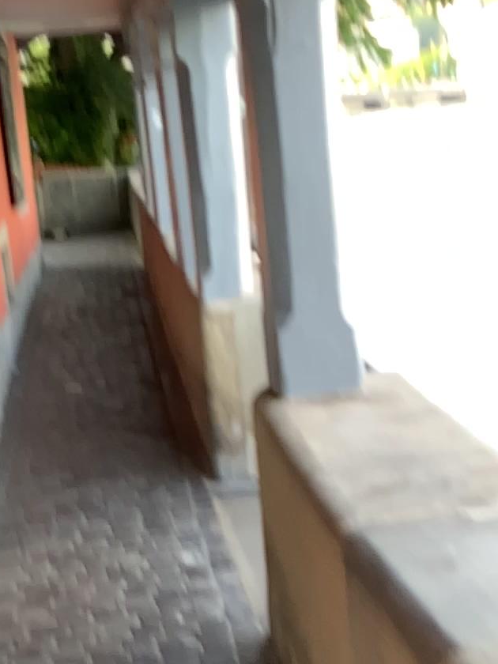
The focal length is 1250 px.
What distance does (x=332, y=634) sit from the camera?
237 cm

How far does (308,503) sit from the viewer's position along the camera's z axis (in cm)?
249

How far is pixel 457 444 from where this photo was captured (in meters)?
2.73

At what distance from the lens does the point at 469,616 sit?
1795mm

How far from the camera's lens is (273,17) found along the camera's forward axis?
3094 millimetres

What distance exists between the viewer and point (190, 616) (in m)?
3.78

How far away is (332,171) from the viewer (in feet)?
12.1

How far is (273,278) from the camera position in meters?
3.22
